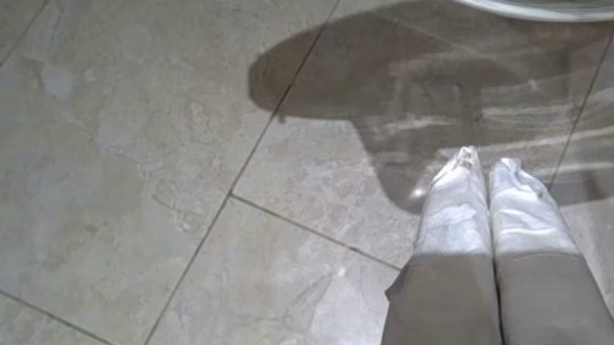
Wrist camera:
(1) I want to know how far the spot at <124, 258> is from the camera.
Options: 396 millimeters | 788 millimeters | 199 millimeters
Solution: 788 millimeters
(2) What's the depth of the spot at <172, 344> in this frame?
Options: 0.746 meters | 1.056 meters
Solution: 0.746 meters
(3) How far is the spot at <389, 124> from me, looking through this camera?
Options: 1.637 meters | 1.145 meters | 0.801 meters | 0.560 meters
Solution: 0.801 meters
